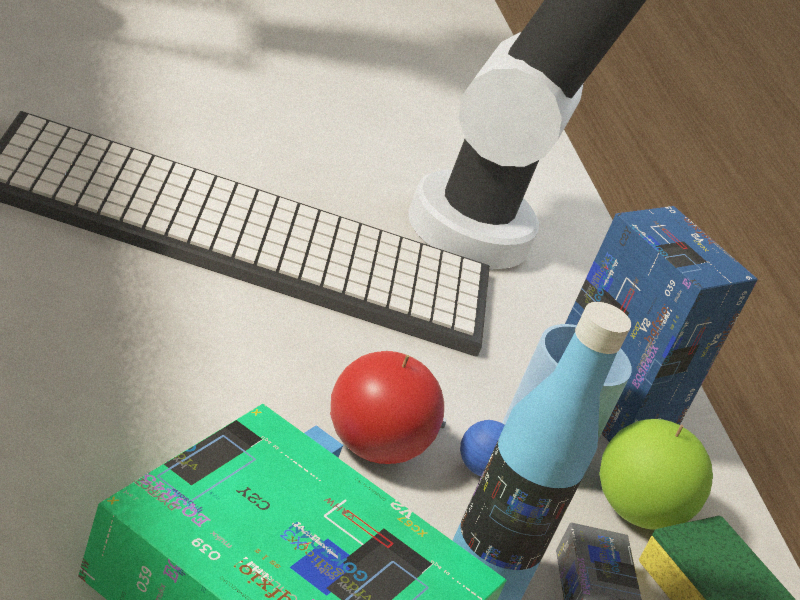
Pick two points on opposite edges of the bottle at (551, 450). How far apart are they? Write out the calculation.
Real size ≈ 5.8 cm
Opposite edges: (504, 428), (586, 467)
Size in pixels = sqrt((586 - 504)^2 + (467 - 428)^2) = 91 px
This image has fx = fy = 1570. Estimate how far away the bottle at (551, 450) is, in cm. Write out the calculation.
Distance from the camera = focal length * real size / size in pixels = 1570 * 5.8 / 91 = 100.1 cm
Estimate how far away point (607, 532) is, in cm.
112.0
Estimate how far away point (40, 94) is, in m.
1.425
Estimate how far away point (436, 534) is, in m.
1.008
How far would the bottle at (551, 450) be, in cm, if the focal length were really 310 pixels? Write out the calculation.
Distance from the camera = focal length * real size / size in pixels = 310 * 5.8 / 91 = 19.8 cm
